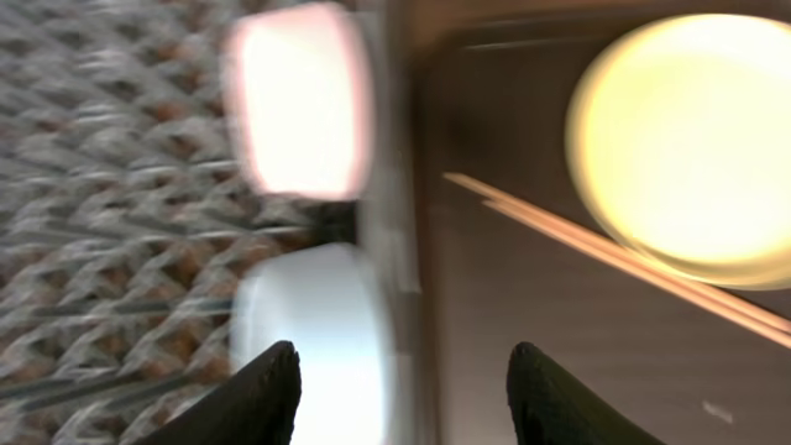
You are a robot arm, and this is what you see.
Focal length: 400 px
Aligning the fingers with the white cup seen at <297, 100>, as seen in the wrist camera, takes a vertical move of 4.0 cm up.
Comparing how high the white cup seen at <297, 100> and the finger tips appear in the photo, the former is higher.
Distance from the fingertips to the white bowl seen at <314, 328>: 9.4 cm.
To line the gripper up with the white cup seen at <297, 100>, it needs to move 4.8 cm to the left.
